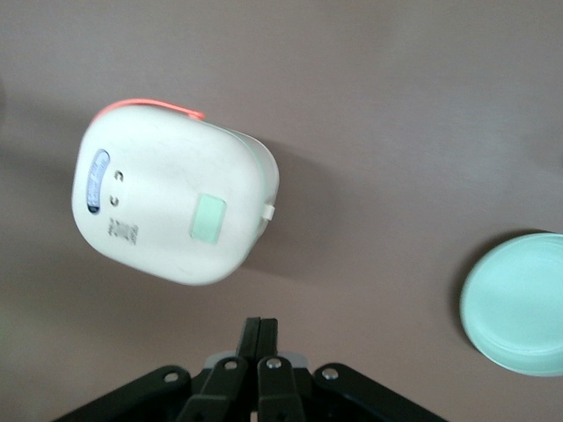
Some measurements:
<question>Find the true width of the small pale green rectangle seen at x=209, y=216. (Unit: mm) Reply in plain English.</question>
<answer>The small pale green rectangle seen at x=209, y=216 measures 27 mm across.</answer>
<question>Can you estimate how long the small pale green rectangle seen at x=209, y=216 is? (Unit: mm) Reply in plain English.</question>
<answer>The longest side of the small pale green rectangle seen at x=209, y=216 is approximately 44 mm.</answer>
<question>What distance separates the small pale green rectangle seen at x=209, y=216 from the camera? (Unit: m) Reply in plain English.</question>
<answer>From where the picture was taken, the small pale green rectangle seen at x=209, y=216 is about 0.314 m away.</answer>
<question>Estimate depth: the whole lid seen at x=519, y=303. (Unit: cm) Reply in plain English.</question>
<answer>Measured from the camera, the whole lid seen at x=519, y=303 is 45.6 cm away.</answer>
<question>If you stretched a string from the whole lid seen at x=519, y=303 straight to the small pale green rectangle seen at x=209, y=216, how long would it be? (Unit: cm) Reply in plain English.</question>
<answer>The small pale green rectangle seen at x=209, y=216 lies at a distance from the whole lid seen at x=519, y=303 of about 43.1 cm.</answer>
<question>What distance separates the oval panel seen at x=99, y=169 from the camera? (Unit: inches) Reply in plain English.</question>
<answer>From the lens, the oval panel seen at x=99, y=169 is about 12.5 in away.</answer>
